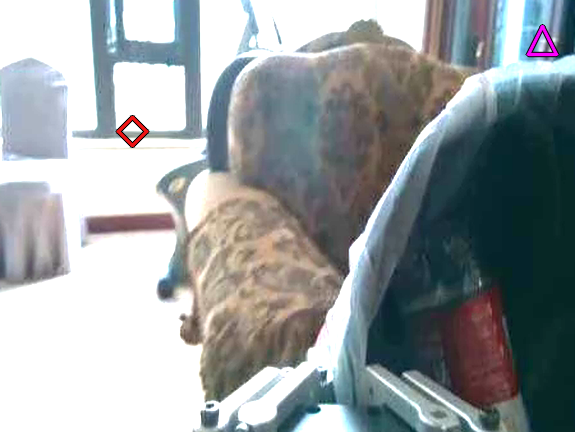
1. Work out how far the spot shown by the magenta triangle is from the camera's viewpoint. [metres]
Approximately 2.32 metres.
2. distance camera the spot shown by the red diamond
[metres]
Approximately 2.60 metres.
